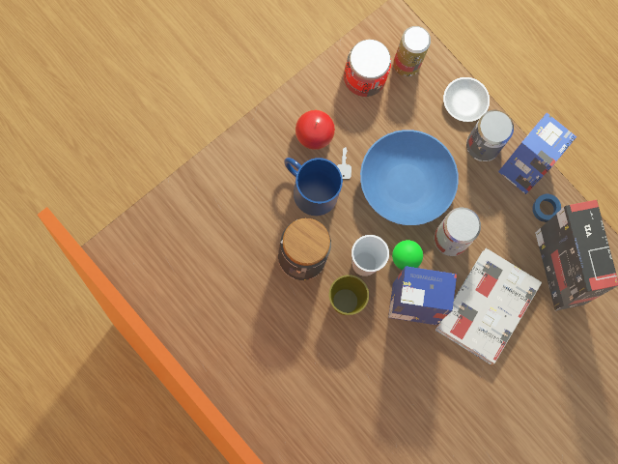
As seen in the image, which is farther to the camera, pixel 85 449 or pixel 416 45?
pixel 85 449

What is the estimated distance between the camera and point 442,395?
2.229 meters

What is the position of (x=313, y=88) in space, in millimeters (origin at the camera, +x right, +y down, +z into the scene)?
(8, -274, 2340)

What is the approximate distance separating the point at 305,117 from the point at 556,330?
1.995ft

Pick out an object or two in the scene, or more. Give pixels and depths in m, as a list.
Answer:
- can (457,231): 2.171 m
- box (422,296): 2.089 m

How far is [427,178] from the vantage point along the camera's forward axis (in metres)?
2.311

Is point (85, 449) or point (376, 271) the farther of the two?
point (85, 449)

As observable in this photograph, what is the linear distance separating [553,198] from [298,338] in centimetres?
54.7

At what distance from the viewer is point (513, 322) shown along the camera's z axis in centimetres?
223.6

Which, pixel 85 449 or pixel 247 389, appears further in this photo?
pixel 85 449

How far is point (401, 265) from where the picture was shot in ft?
7.329

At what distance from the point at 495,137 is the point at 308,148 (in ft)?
1.138

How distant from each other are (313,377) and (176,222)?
0.381m

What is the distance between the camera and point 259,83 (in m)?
3.310

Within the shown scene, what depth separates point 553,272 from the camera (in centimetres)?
223.5

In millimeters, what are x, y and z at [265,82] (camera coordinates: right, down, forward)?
(-119, -403, 3311)

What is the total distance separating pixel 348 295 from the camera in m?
2.255

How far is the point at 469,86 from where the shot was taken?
2.351 meters
